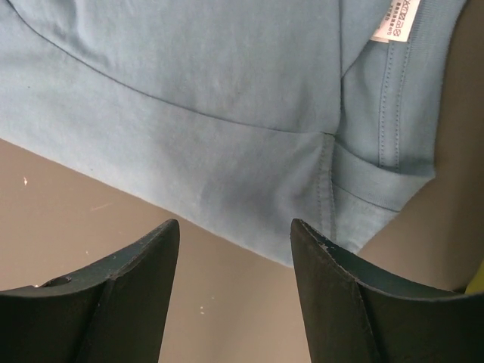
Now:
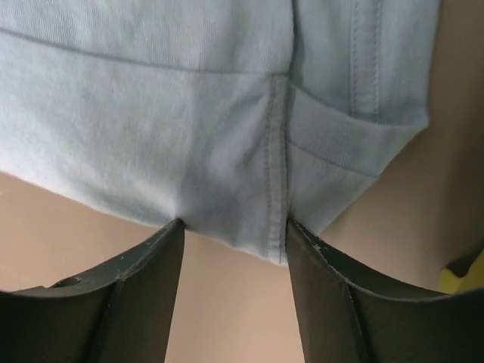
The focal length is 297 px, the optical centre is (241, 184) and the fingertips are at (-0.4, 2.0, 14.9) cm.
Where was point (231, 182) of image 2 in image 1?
[291, 210]
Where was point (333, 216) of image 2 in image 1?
[366, 241]
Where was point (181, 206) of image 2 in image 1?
[247, 226]
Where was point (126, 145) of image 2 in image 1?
[217, 175]
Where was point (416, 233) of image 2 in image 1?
[428, 258]
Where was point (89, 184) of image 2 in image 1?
[183, 201]
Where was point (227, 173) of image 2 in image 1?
[288, 202]
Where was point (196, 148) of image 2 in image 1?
[266, 182]
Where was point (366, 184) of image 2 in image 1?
[390, 217]
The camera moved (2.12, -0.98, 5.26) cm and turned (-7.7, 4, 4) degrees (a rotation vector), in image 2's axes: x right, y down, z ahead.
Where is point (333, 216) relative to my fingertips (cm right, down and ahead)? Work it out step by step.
Same point in image 1: (366, 241)
Lens distortion: small
Without the rotation = (366, 241) rotated by (7.7, -4, -4) degrees = (343, 192)
Parallax in y = 192 - 216 = -24 px
Pixels from centre = 192 - 184 = 8 px
Depth = (focal length * move down - pixels from centre * move ahead) / parallax = (297 * (-0.98) - 8 * 5.26) / (-24) = (-291.06 - 42.08) / (-24) = -333.14 / (-24) = 13.9 cm
Right of the camera = (x - centre x) * depth / focal length = (333 - 241) * 13.9 / 297 = 4.3 cm
Down from the camera = (y - centre y) * depth / focal length = (216 - 184) * 13.9 / 297 = 1.5 cm
Offset = (right, down, depth) - fingertips = (4.3, 1.5, 13.9) - (-0.4, 2.0, 14.9) = (4.7, -0.5, -1.0) cm
If I closed now, would that point be between the fingertips? maybe
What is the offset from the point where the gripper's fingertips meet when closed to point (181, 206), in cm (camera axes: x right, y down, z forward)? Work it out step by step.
Same point in image 1: (247, 226)
Lens distortion: small
Without the rotation = (247, 226) rotated by (7.7, -4, -4) degrees = (228, 186)
Parallax in x = 228 - 181 = 47 px
Pixels from centre = 228 - 241 = -13 px
Depth = (focal length * move right - pixels from centre * move ahead) / parallax = (297 * 2.12 - (-13) * 5.26) / 47 = (629.64 - (-68.38)) / 47 = 698.02 / 47 = 14.9 cm
Right of the camera = (x - centre x) * depth / focal length = (181 - 241) * 14.9 / 297 = -3.0 cm
Down from the camera = (y - centre y) * depth / focal length = (206 - 184) * 14.9 / 297 = 1.1 cm
Offset = (right, down, depth) - fingertips = (-3.0, 1.1, 14.9) - (-0.4, 2.0, 14.9) = (-2.6, -0.9, 0.0) cm
If I closed now, would that point be between the fingertips? maybe
